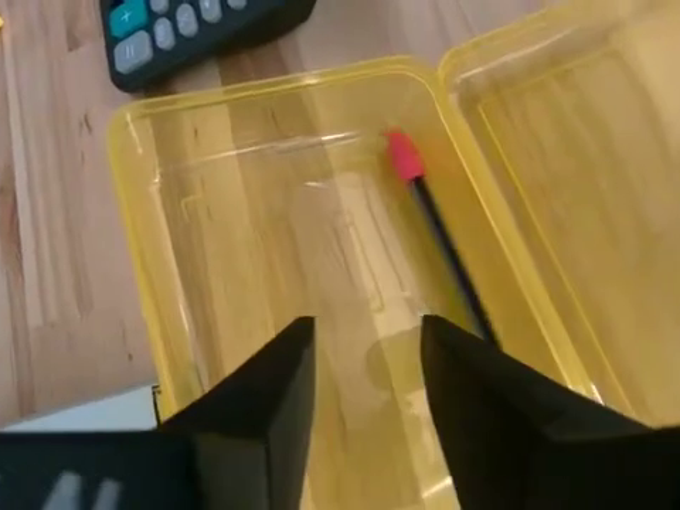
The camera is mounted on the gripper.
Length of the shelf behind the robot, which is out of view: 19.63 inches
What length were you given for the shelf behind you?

The shelf behind me is listed as 19.63 inches long.

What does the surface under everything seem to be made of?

Wood

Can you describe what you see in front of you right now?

I'm looking down at an open, see-through yellow box on a wooden surface, with a thin black stick-like item with a reddish-pink end lying inside it. Part of a dark calculator with grey keys and a teal key shows at the top left. My dark gripper fingers are at the bottom, near a pale flat object at the lower left.

What's the distance from my viewpoint to the yellow supply box at (x=279, y=184)? No need to be exact. Write numbers in words.

twenty-one centimetres

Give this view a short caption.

Gripper above an open yellow case

